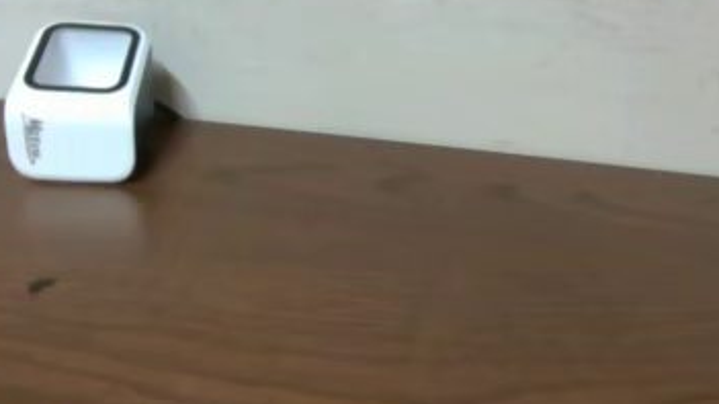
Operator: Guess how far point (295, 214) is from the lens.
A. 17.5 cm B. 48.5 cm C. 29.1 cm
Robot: B
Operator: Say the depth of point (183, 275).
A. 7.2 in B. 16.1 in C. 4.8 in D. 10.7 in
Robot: B
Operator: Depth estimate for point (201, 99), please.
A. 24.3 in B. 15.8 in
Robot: A
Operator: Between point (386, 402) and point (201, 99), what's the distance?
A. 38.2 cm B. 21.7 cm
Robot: A
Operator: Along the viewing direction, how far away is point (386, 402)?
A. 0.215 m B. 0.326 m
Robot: B
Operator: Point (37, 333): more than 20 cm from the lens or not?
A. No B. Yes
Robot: B
